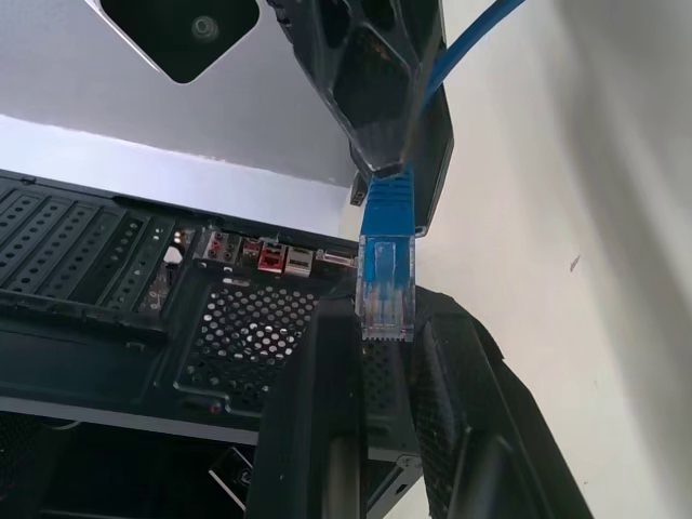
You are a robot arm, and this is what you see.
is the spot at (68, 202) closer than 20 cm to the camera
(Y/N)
N

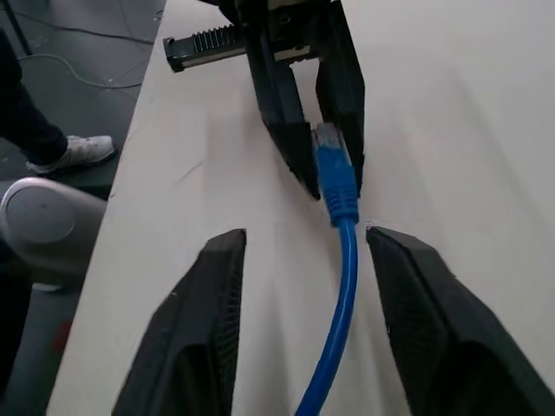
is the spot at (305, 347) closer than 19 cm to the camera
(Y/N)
Y

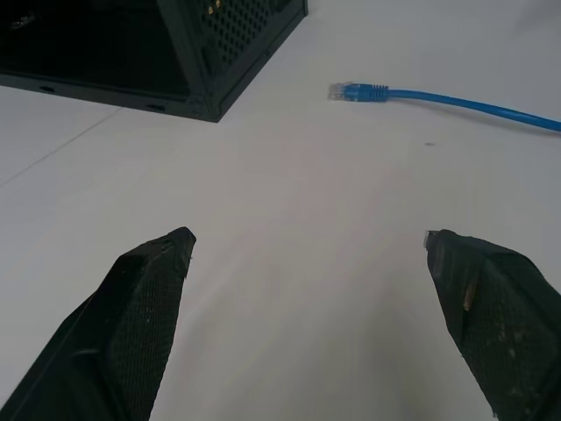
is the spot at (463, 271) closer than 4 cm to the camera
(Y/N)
N

